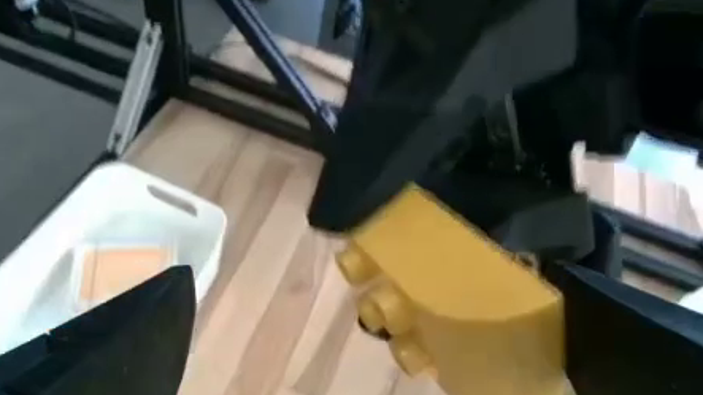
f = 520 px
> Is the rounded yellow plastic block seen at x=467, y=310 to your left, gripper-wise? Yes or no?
No
